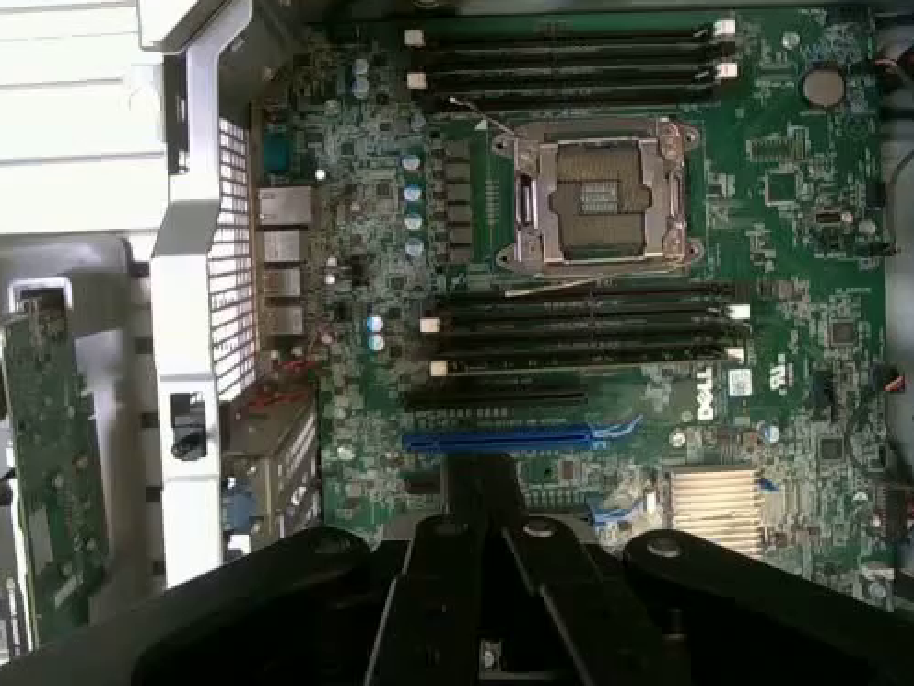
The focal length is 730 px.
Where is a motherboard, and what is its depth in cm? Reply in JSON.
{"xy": [579, 244], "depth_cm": 35.4}
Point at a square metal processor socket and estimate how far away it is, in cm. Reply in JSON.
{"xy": [599, 201], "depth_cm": 35.4}
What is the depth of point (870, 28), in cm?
35.6
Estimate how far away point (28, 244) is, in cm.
37.5
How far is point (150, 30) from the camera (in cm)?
21.0
